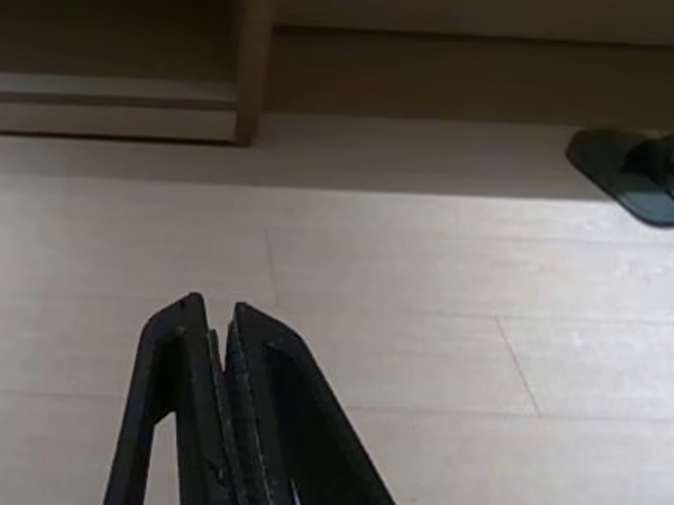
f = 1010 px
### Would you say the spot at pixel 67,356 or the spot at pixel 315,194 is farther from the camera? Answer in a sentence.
The spot at pixel 315,194 is the farther one.

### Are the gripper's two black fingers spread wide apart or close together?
They are close together, with only a narrow gap at the tips.

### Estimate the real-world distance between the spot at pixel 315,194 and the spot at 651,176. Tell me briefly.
About 0.54 meters.

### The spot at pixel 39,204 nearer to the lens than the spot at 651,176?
Yes

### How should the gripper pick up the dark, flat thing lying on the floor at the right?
Approach it slowly from above and grip it gently by its edge or raised part, without scraping the floor.

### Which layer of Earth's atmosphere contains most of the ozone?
The stratosphere

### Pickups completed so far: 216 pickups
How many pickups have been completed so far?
216 pickups have been completed so far.

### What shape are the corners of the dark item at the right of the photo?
Its visible corners are rounded.

